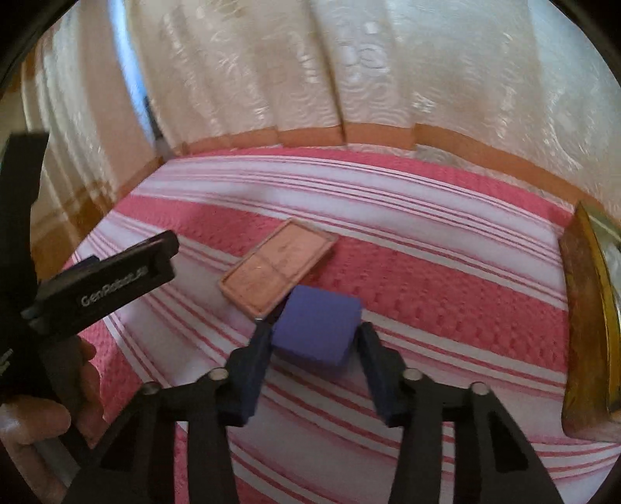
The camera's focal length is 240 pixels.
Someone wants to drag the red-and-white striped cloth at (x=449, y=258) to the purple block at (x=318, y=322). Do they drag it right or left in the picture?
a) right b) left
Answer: b)
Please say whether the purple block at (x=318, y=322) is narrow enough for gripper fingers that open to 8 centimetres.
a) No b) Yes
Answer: b)
